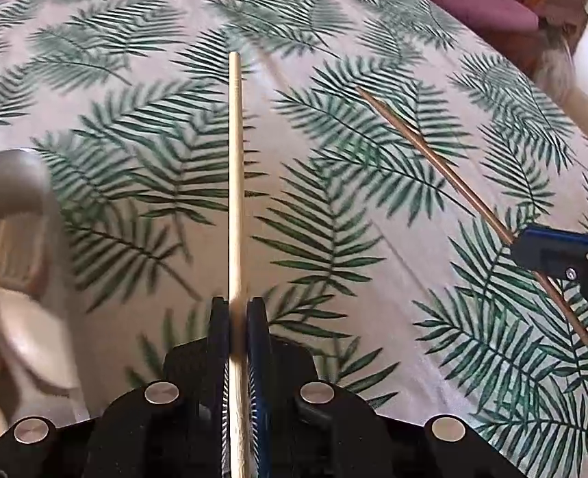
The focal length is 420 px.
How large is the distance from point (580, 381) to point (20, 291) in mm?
353

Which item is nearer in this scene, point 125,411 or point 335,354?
point 125,411

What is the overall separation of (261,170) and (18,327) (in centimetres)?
18.4

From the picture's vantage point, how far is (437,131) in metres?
0.35

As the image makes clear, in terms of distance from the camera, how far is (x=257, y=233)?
253 mm

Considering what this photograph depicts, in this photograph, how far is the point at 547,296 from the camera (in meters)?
0.26

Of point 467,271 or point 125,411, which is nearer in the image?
point 125,411

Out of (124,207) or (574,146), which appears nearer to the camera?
(124,207)

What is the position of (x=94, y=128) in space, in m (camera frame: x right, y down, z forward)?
(-0.150, -0.083, 0.284)

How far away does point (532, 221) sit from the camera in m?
0.30

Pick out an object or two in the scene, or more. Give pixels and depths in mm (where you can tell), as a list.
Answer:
- leaf-print tablecloth [129,123]: 292 mm
- pale wooden chopstick [235,178]

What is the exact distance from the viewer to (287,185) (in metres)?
0.28

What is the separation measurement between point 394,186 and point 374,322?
0.362ft

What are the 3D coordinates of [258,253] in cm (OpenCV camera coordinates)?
(-2.1, 0.9, 24.5)

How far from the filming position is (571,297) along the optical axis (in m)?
0.26

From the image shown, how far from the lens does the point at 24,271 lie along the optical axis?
205 mm

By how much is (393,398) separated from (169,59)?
33.4 centimetres

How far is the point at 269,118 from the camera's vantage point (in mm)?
318
